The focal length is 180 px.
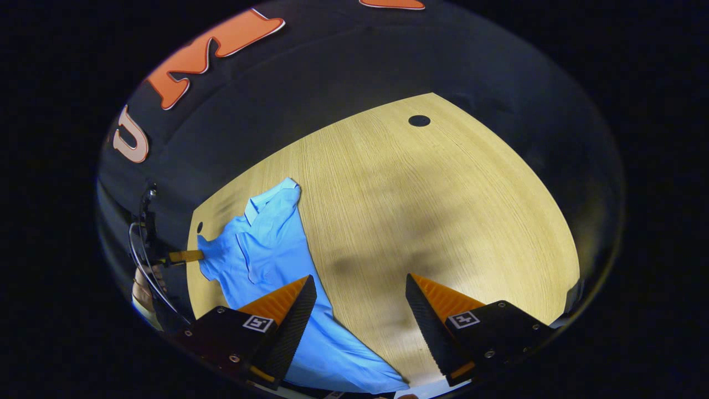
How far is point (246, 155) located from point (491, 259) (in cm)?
65.0

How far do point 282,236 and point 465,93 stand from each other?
0.668m

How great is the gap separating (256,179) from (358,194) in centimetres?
35.2

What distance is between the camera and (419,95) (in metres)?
0.424

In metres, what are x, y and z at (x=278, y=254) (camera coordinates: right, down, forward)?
(-0.150, 0.111, 0.311)

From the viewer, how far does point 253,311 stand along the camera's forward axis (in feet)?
0.255

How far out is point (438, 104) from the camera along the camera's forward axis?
0.378 m

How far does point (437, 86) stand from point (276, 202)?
0.577m

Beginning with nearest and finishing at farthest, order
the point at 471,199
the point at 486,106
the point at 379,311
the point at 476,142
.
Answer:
the point at 379,311, the point at 471,199, the point at 476,142, the point at 486,106

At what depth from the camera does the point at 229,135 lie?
34.9 cm

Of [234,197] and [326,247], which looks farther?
[234,197]

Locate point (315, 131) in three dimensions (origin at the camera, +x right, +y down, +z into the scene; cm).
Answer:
(-11.9, -24.6, 47.9)

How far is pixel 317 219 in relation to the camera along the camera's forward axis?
328 mm

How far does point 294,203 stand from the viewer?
0.356 meters

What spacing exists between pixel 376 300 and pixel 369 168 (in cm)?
27.0

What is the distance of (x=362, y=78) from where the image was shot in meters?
0.329

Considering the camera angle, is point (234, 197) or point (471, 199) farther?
point (234, 197)

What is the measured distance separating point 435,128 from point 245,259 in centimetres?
54.2

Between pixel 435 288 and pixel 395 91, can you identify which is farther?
pixel 395 91

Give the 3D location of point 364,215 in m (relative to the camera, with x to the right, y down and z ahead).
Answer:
(0.015, 0.022, 0.298)

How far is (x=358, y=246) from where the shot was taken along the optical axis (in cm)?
27.4

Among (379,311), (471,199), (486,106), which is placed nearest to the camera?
(379,311)

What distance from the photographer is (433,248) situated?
0.233 meters
